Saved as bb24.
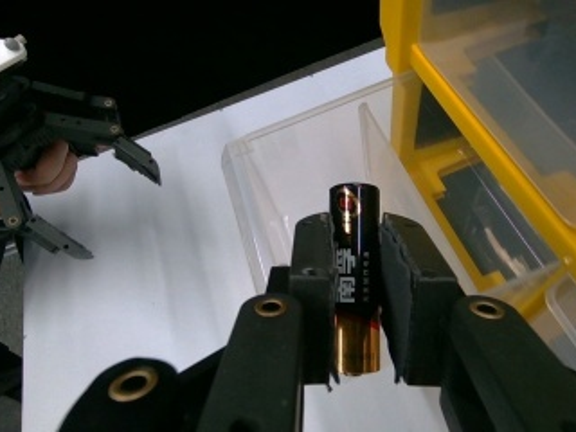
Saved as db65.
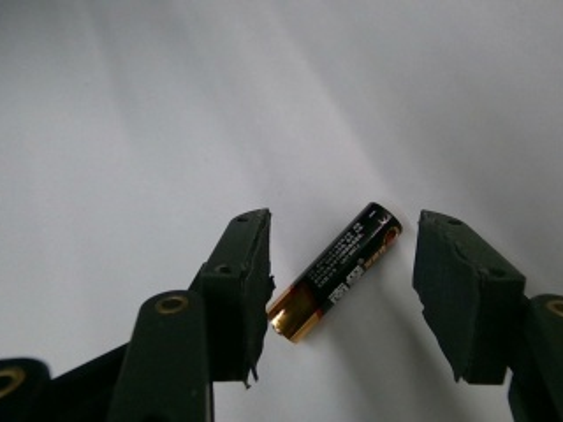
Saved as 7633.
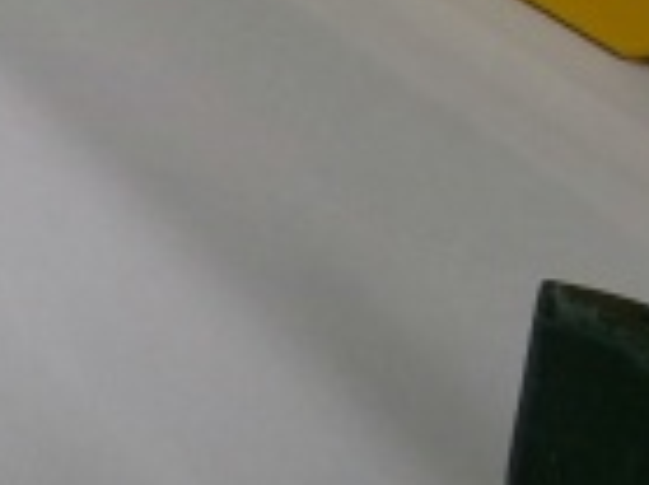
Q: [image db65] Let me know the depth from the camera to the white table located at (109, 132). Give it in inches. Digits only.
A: 6.9
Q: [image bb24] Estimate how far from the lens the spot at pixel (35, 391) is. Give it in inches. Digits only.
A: 14.2
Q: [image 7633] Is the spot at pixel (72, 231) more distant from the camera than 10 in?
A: no
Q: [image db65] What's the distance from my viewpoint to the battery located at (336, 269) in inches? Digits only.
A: 4.5
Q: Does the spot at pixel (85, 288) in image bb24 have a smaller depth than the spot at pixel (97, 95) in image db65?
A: no
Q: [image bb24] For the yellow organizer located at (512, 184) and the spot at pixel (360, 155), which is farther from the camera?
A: spot at pixel (360, 155)
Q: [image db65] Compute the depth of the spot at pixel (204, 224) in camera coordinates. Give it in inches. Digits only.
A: 5.8
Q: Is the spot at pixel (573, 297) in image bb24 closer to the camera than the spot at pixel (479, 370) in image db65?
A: no
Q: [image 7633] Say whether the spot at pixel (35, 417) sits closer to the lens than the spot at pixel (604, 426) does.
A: no
